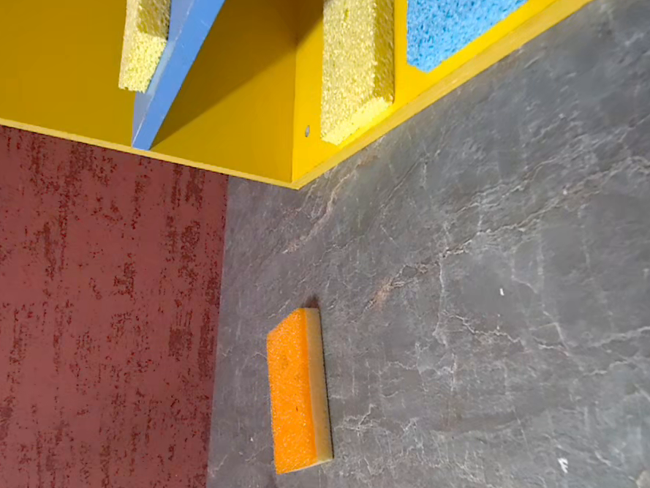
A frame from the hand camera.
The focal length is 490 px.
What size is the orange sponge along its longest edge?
11.6 cm

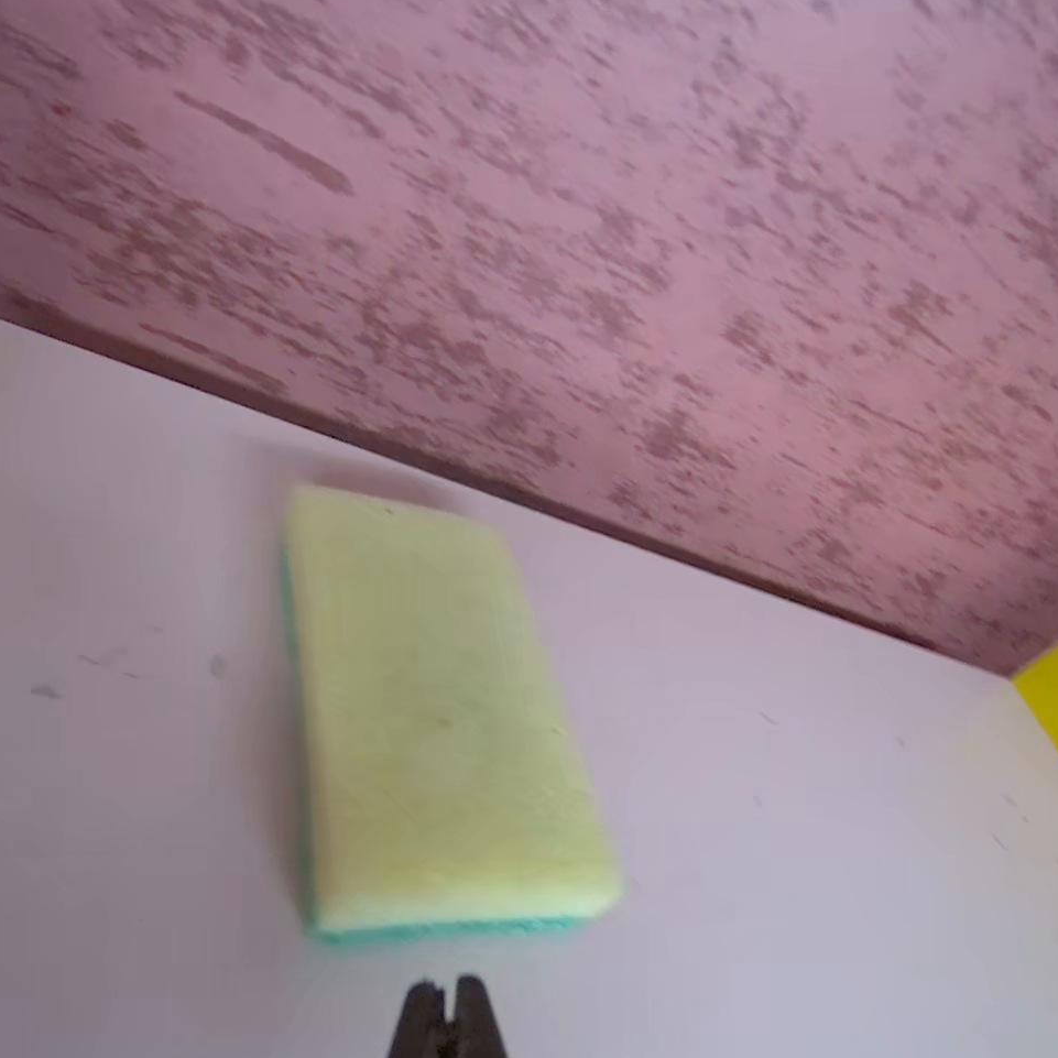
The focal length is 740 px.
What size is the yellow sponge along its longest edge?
11.3 cm

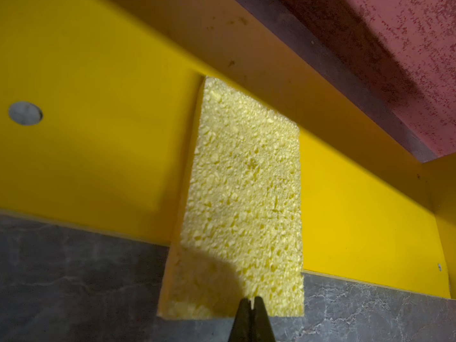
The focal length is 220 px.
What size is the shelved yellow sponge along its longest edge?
12.1 cm

